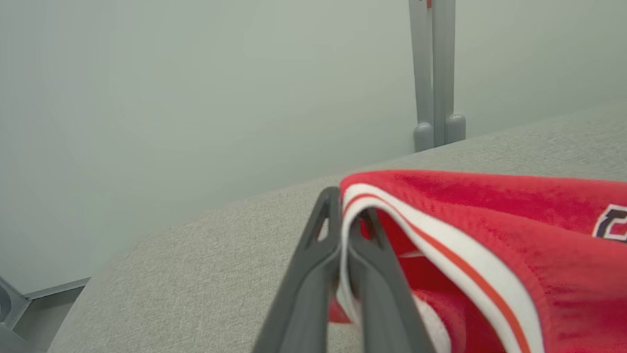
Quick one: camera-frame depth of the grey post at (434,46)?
23.0 inches

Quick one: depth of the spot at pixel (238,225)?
13.6 inches

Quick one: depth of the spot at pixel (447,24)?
22.3 inches

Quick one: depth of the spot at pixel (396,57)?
23.1 inches

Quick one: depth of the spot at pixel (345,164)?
27.1 inches

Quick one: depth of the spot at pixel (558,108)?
26.6 inches

